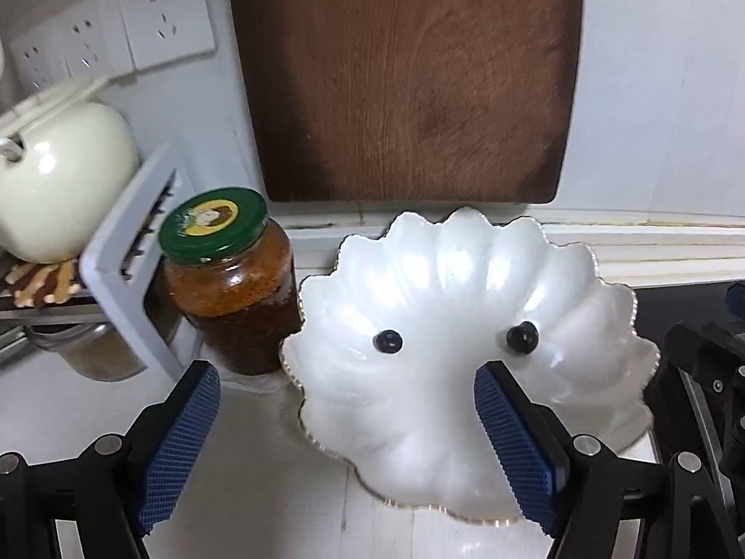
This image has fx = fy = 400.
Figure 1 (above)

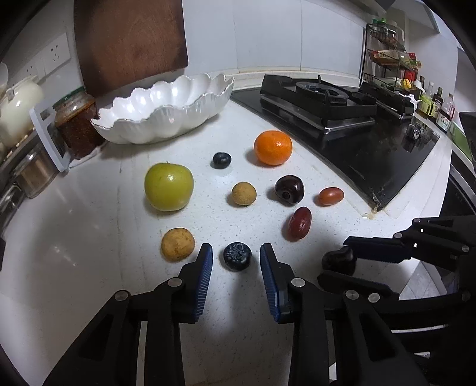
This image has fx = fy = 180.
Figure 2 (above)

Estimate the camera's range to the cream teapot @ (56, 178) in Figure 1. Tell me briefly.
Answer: The cream teapot @ (56, 178) in Figure 1 sits about 22.7 cm away.
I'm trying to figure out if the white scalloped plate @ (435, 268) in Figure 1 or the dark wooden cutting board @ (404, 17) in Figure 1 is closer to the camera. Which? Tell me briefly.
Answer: The dark wooden cutting board is the nearer one.
